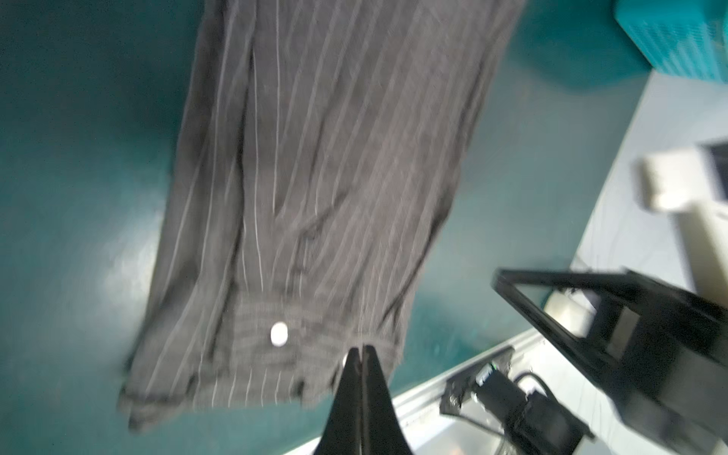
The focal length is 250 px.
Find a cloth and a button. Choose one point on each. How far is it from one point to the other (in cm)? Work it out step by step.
Cloth: pixel (337, 93), depth ≈ 15.8 cm
Button: pixel (279, 330), depth ≈ 18.9 cm
Offset across the image ≈ 15.7 cm
Depth offset = 18.9 − 15.8 = 3.1 cm
Straight-line distance = √(offset across the image² + depth offset²) = √(15.7² + 3.1²) = 16.0 cm
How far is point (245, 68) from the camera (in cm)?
13.0
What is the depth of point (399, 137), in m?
0.192
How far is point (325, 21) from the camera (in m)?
0.141
